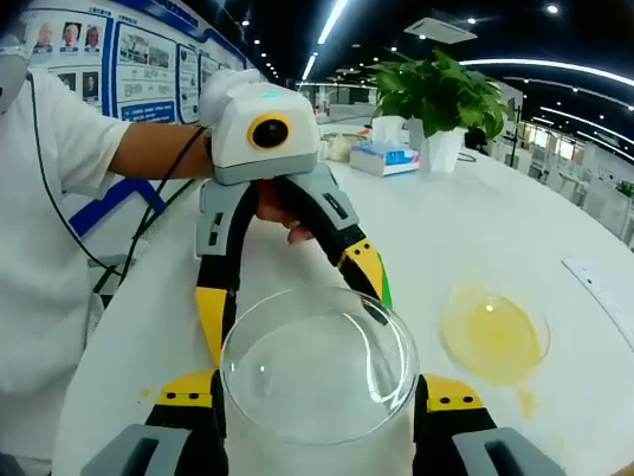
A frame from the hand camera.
<question>Which is farther away in this picture, the point at x=246, y=436 or the point at x=491, y=211? Answer in a sentence.</question>
<answer>Measured from the camera, the farther of the point at x=246, y=436 and the point at x=491, y=211 is the point at x=491, y=211.</answer>
<question>Which has the larger distance to the camera, the point at x=535, y=255 or the point at x=233, y=309? Answer in a sentence.</question>
<answer>Ranking the point at x=535, y=255 and the point at x=233, y=309 by depth, the farther comes out as the point at x=535, y=255.</answer>
<question>What depth does the camera see the point at x=455, y=290 at? Tell me briefly.</question>
<answer>The depth of the point at x=455, y=290 is 20.3 cm.</answer>
<question>what's the real distance the point at x=455, y=290 to the point at x=233, y=309
Reply in plain English.</question>
<answer>Straight-line distance, the point at x=455, y=290 to the point at x=233, y=309: 18.9 cm.</answer>
<question>Has the point at x=349, y=321 got more than 10 cm of space between it and the camera?</question>
<answer>Yep</answer>
